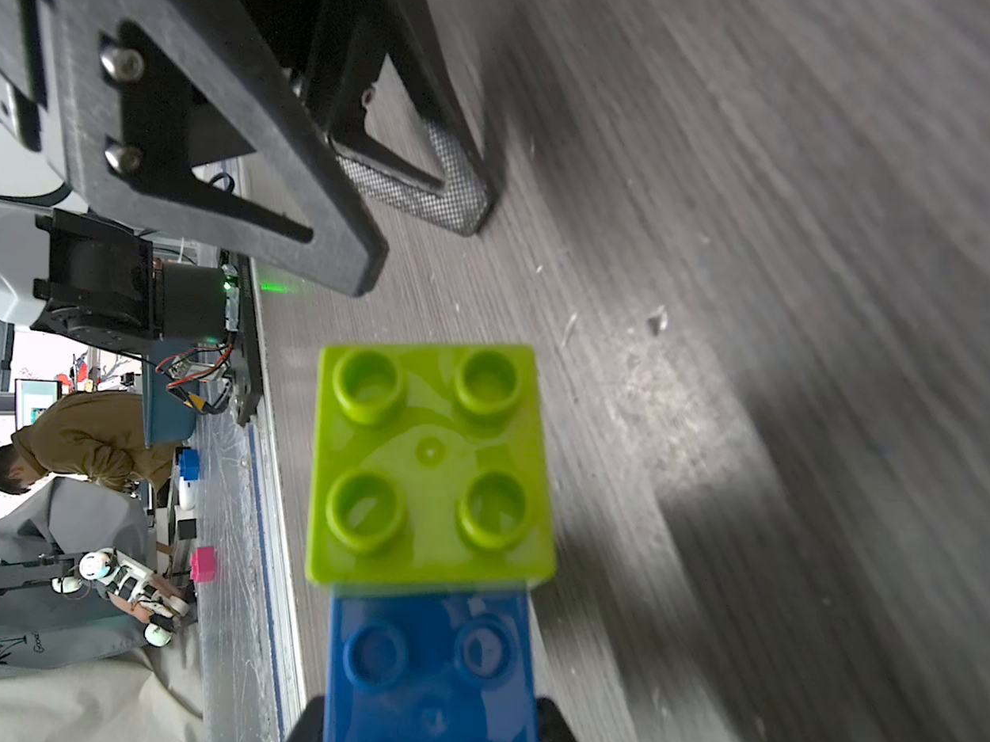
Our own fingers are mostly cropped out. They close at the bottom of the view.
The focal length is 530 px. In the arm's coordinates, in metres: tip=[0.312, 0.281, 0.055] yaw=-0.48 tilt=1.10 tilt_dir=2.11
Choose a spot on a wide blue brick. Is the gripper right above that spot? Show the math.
Wide blue brick: pixel (434, 694)
Where the gripper would land: (619, 669)
Gap right in the picture ≈ 0.016 m (as if seen from straight overhead; perspective puts the point's pixel left of the landing spot)
Gap up in the picture ≈ 0.014 m (as if seen from straight overhead; perspective puts the point's pixel below the landing spot)
Picture right, in the arm's axes = (cos(yaw), sin(yaw)) = (cos(-0.48), sin(-0.48)) = (0.887, -0.462)
Picture up, in the arm's axes = (-sin(yaw), cos(yaw)) = (0.462, 0.887)
Move = gap right * picture right + gap up * picture up = 0.016 * (0.887, -0.462) + 0.014 * (0.462, 0.887) = (0.021, 0.005) m
Goal = tip + move = (0.312, 0.281) + (0.021, 0.005) = (0.333, 0.286) m
Length of the move = sqrt(0.021^2 + 0.005^2) = 0.022 m
Lined up (within 0.02 m)? 0.022 >= 0.02, so no
